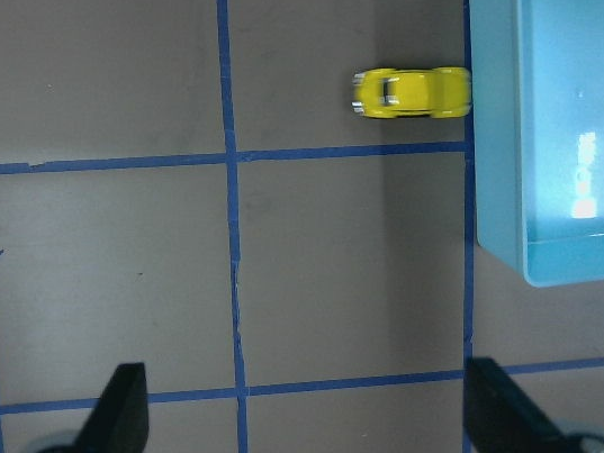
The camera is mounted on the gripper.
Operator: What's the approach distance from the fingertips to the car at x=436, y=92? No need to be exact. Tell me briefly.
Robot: Something like 348 millimeters.
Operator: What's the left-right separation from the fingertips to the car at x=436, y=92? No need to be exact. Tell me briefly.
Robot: Close to 151 millimeters right.
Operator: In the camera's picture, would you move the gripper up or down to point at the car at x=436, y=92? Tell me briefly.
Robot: Up.
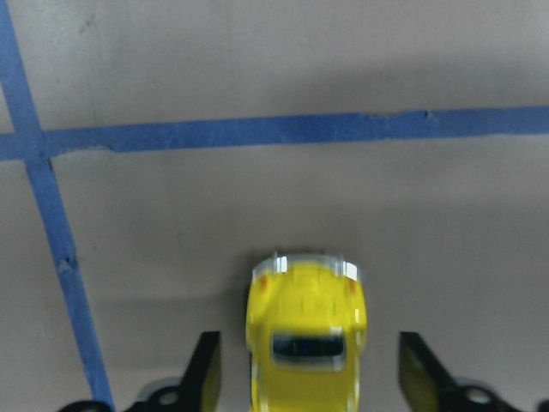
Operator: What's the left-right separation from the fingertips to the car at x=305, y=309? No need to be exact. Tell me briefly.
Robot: Close to 2 millimeters left.
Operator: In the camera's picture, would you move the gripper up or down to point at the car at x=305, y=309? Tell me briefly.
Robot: Up.
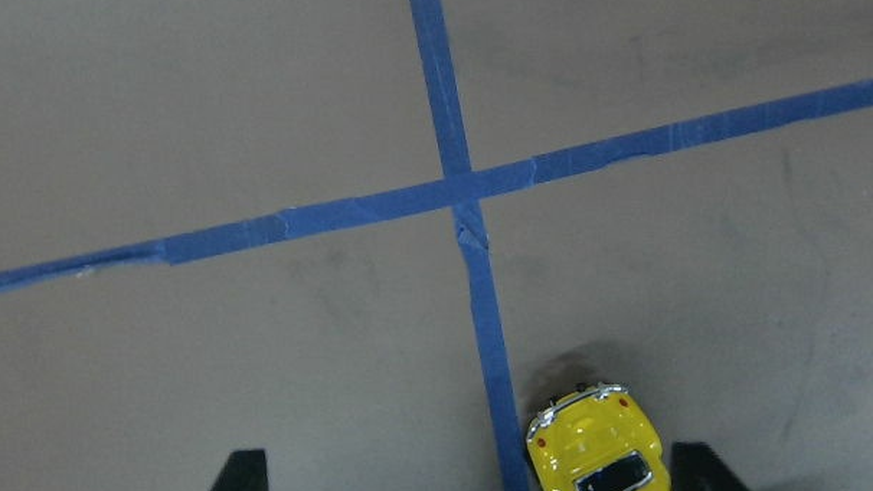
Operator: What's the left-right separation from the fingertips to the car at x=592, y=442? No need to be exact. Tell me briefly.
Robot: Close to 50 millimeters right.
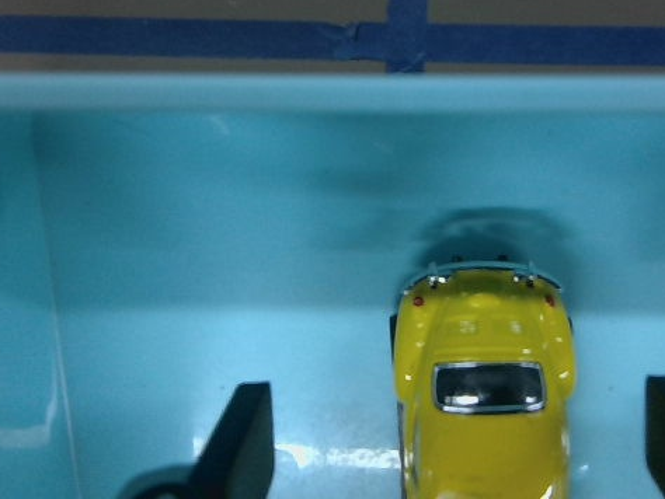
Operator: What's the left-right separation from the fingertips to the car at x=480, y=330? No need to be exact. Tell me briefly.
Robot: Close to 6 millimeters right.
